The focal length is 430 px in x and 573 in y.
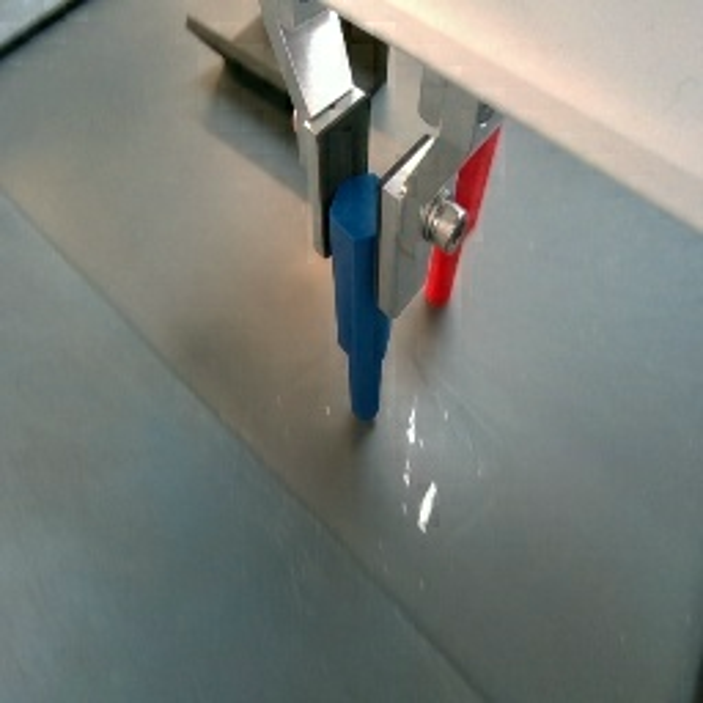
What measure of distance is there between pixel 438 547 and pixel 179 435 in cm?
12.9

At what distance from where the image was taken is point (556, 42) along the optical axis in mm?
62

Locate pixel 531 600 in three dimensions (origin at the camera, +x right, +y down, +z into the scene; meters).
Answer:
(0.083, 0.083, 0.188)

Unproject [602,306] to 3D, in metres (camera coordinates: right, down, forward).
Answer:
(0.151, -0.020, 0.248)

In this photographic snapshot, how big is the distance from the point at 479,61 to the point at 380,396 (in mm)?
167

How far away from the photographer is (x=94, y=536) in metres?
0.190

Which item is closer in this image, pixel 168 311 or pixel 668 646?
pixel 668 646

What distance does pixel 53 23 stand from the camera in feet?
1.223

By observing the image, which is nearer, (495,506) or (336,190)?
(336,190)

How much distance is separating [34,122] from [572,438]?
40.1 cm

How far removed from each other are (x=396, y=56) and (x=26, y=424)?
0.318 metres

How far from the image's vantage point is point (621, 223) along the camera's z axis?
0.892ft

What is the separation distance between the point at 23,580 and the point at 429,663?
17.4 cm

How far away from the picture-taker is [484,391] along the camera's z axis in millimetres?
228

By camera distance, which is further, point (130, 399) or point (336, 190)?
point (130, 399)

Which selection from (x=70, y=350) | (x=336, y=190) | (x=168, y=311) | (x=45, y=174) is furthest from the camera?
(x=45, y=174)

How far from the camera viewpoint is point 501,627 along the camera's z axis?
0.184 meters

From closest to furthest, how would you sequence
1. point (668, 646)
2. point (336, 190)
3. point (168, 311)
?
point (336, 190), point (668, 646), point (168, 311)

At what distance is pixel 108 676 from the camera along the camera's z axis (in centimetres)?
16.8

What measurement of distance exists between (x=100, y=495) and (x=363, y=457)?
0.125 metres

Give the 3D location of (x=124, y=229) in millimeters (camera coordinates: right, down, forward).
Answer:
(-143, -60, 278)

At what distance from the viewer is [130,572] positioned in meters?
0.185

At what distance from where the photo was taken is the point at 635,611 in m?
0.186
